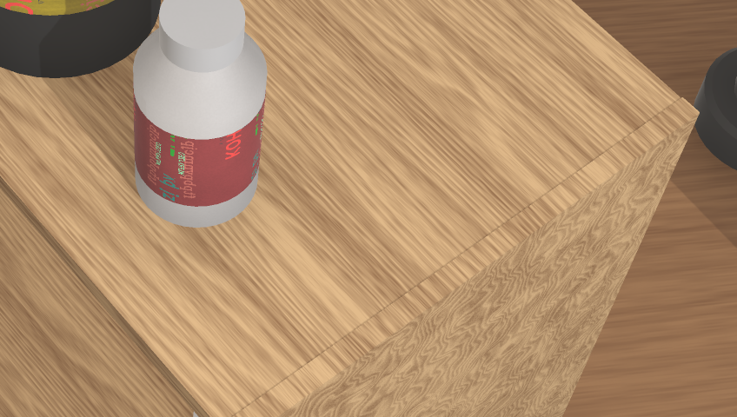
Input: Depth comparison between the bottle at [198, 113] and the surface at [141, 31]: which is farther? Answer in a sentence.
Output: The surface at [141, 31], it's more distant.
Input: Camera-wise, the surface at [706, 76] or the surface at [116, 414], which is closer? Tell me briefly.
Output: Looks like the surface at [116, 414].
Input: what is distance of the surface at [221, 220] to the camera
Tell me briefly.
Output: Estimated at 650 millimeters.
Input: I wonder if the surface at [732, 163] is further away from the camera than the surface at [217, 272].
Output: Yes
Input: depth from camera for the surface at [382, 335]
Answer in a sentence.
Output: I'd say 632 millimeters.
